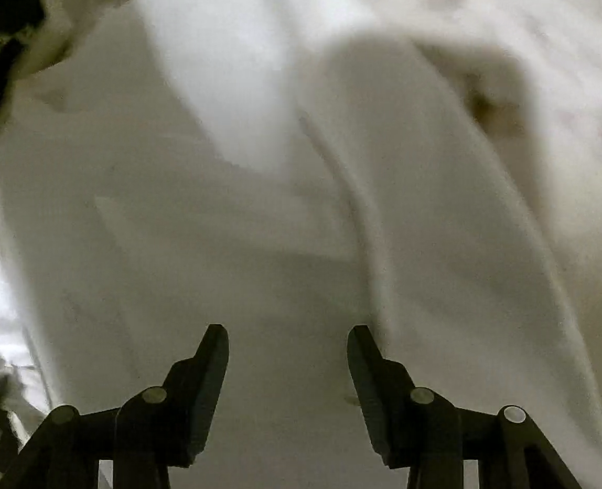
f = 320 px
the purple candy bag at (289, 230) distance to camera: no purple candy bag visible
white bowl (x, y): not in frame
